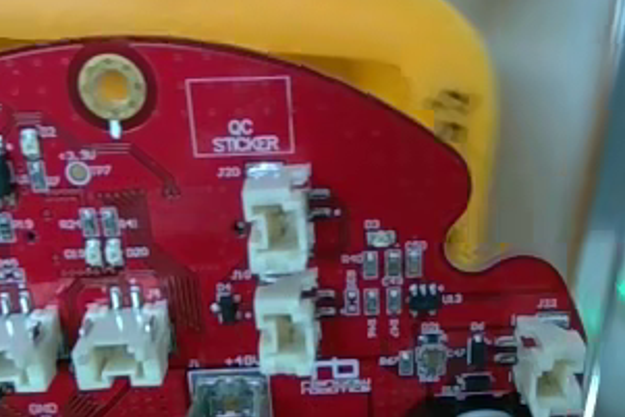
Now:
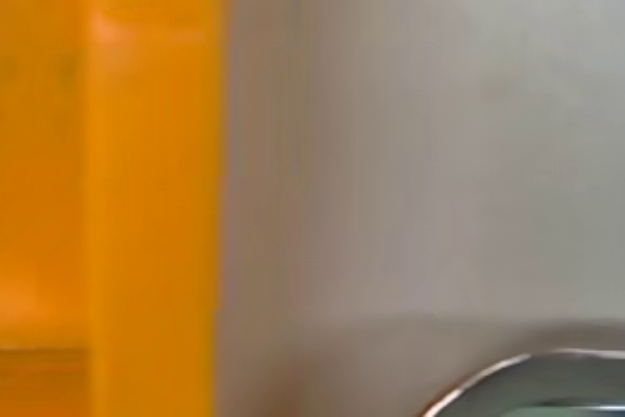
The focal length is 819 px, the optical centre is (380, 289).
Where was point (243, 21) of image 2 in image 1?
out of view
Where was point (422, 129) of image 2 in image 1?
out of view
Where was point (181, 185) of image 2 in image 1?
out of view
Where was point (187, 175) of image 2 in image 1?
out of view
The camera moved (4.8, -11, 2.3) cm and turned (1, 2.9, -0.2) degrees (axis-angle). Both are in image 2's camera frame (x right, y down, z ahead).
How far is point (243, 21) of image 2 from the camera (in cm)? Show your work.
Same point in image 1: out of view, so can't triangulate
Depth ≈ 16.4 cm
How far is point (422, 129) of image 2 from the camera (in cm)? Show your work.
Same point in image 1: out of view, so can't triangulate
Depth ≈ 17.8 cm
